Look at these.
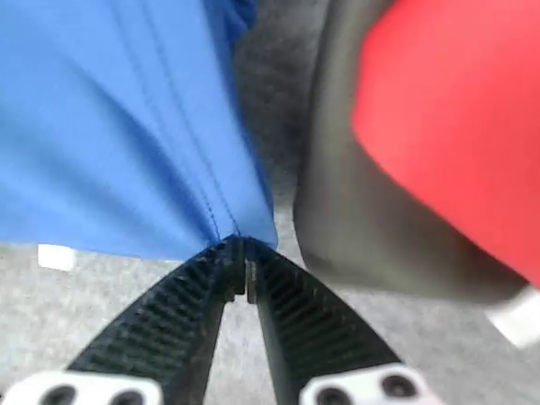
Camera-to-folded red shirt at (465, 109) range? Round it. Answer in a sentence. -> In camera coordinates, the folded red shirt at (465, 109) has a depth of 7 cm.
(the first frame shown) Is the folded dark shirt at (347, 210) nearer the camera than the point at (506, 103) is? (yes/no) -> no
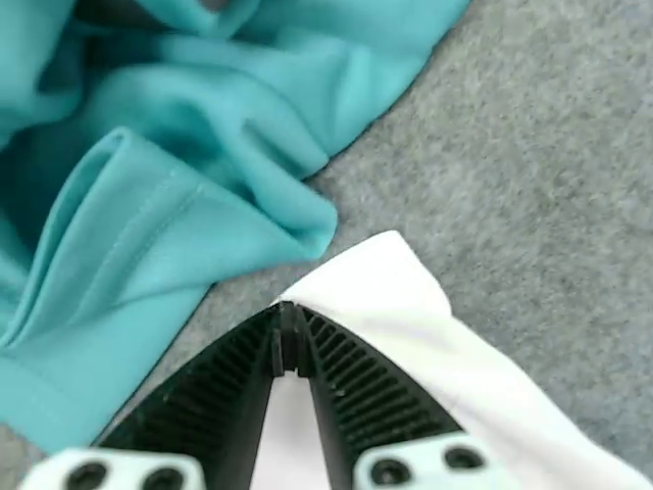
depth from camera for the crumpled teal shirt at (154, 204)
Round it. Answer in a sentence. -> From the viewpoint of this photo, the crumpled teal shirt at (154, 204) is 10 cm away.
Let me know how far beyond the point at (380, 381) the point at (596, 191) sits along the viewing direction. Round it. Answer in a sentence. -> Depth-wise, the point at (596, 191) exceeds the point at (380, 381) by 3 cm.
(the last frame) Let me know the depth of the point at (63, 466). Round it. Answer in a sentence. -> The estimated depth of the point at (63, 466) from the camera is 7 cm.
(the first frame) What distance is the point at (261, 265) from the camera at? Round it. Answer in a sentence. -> The point at (261, 265) lies at roughly 12 cm from the camera.
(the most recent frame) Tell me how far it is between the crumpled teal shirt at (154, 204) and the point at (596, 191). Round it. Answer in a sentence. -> The direct distance between the crumpled teal shirt at (154, 204) and the point at (596, 191) works out to 11 cm.
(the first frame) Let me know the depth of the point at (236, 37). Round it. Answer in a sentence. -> The distance between the lens and the point at (236, 37) is 11 cm.
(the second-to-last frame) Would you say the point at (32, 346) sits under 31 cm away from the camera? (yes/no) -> yes
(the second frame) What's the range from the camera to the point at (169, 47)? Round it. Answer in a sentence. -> The point at (169, 47) is at a depth of 9 cm.
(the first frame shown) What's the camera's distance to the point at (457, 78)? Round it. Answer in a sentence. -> The range from the camera to the point at (457, 78) is 7 cm.
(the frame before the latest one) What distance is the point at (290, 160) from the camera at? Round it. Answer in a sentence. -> Relative to the camera, the point at (290, 160) sits at a depth of 13 cm.
